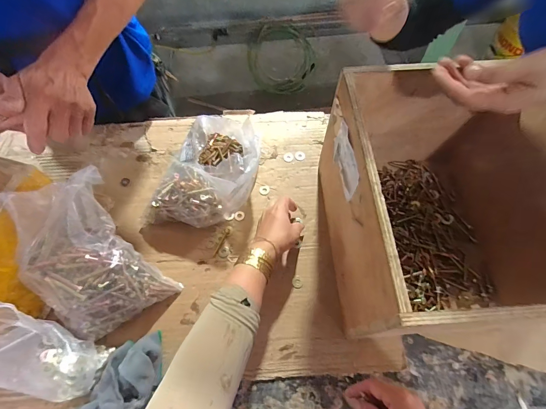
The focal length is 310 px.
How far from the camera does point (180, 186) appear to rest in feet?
1.75

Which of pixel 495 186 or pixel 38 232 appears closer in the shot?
pixel 38 232

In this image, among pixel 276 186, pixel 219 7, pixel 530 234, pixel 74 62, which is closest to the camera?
pixel 530 234

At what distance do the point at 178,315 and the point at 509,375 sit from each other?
0.52m

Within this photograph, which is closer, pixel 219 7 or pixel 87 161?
pixel 87 161

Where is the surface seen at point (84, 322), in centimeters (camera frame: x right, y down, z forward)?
(-27.0, 16.9, 44.6)

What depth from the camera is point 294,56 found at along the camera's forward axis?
1.99m

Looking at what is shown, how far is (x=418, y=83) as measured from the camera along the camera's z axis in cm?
43.8

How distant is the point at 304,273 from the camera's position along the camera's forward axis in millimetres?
536

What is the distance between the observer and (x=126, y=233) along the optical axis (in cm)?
57.2

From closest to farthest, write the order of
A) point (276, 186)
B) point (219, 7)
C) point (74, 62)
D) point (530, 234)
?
point (530, 234) → point (74, 62) → point (276, 186) → point (219, 7)

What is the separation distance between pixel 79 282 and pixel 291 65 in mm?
1925

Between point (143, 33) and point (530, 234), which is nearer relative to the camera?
point (530, 234)

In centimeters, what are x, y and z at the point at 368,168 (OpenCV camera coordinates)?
(10.7, -4.0, 34.7)

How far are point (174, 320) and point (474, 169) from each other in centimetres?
56.3

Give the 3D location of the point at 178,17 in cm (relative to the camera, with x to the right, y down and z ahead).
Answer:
(-37.8, -75.3, 124.9)

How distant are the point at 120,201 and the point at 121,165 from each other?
0.275 ft

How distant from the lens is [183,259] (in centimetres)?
54.8

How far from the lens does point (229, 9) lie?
4.105 feet

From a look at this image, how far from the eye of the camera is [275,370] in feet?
1.54

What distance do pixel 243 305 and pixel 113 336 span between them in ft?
0.86

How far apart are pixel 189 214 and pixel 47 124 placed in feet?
0.76

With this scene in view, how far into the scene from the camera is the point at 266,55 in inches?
73.91
